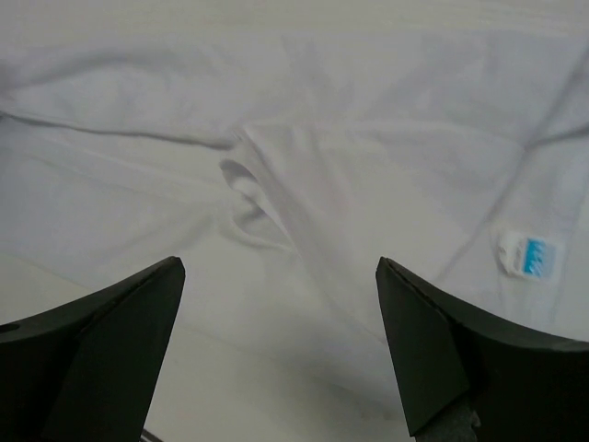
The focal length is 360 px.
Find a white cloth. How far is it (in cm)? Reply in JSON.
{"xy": [361, 147], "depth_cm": 24.8}
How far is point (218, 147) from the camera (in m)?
0.290
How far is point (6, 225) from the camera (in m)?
0.384
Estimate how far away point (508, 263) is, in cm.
21.1
